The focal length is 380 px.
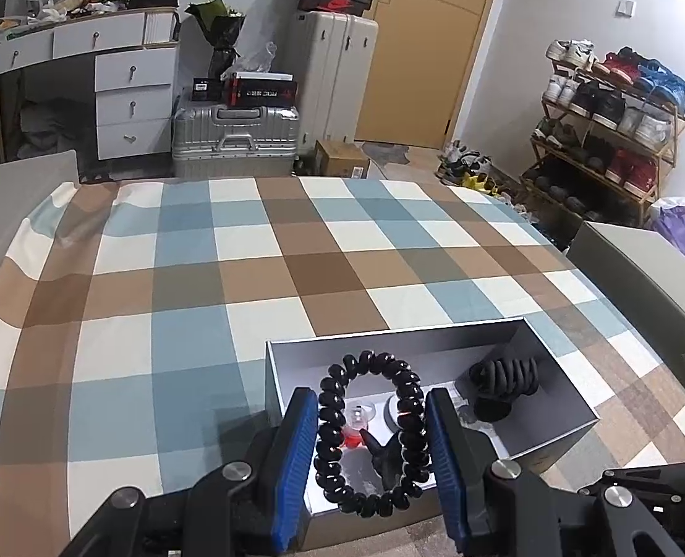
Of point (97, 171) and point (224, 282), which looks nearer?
point (224, 282)

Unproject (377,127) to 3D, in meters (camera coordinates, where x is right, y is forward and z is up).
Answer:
(0.203, 2.217, 0.939)

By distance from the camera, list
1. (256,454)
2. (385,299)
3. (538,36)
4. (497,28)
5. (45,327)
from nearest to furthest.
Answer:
(256,454), (45,327), (385,299), (538,36), (497,28)

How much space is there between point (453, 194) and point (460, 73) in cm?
202.0

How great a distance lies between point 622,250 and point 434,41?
203.1 cm

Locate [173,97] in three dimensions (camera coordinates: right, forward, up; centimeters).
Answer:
(-70.3, 133.1, 74.8)

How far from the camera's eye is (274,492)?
0.229 ft

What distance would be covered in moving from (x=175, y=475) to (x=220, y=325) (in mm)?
126

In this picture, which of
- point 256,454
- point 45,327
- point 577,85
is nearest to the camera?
point 256,454

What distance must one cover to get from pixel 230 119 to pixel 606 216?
5.001 ft

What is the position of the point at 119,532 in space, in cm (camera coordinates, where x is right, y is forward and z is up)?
(-4.6, 5.3, -4.8)

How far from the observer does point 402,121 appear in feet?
7.34

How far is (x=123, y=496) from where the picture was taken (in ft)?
0.21

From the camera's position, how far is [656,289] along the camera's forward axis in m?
0.40

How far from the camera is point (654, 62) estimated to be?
952 millimetres

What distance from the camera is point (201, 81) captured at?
1.27 meters

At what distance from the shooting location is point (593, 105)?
3.824 feet

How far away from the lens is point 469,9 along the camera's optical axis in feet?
6.01

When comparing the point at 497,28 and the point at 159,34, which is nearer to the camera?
the point at 159,34

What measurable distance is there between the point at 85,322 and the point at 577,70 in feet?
6.00

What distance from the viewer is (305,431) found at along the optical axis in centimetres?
9.6

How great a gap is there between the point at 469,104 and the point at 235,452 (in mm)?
2587

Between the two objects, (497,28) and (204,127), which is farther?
(497,28)
